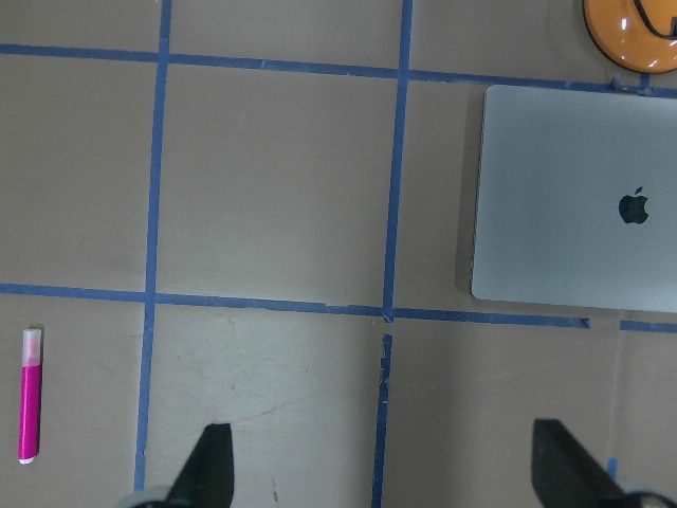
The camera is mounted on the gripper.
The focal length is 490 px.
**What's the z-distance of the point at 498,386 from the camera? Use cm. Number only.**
50.1

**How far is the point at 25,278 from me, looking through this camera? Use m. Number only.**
0.491

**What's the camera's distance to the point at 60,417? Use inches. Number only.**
19.5

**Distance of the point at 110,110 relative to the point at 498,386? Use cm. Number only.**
47.9

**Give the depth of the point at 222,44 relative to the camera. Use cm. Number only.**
48.8

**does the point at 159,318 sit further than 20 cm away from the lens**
Yep

